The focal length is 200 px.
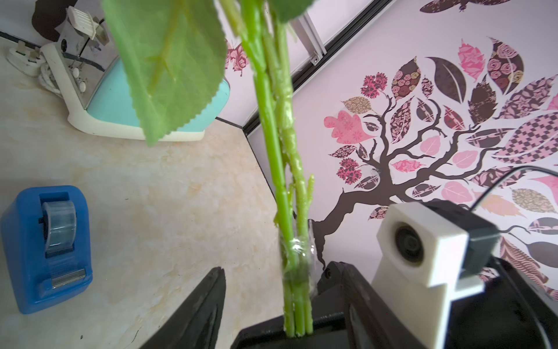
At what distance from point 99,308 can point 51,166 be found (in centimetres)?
19.8

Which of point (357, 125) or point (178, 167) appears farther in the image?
point (357, 125)

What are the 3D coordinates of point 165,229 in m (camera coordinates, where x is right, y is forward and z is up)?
(-0.213, 0.359, -0.107)

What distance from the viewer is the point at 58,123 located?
313 millimetres

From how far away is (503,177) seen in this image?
466 millimetres

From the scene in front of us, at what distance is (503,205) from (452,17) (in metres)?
0.53

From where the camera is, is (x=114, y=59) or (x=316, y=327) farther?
(x=114, y=59)

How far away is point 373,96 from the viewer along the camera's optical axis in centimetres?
67.4

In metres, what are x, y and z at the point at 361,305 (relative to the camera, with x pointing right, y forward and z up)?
(0.029, 0.071, -0.047)

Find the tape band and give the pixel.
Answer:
(297, 266)

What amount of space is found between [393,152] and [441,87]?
0.723ft

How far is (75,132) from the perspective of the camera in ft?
1.07

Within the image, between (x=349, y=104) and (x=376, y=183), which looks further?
(x=349, y=104)

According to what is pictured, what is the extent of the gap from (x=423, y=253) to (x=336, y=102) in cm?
70.1

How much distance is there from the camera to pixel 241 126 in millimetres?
899

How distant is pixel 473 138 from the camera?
54.6 centimetres

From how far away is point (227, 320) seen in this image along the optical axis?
36.0cm

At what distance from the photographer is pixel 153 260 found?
1.039 feet
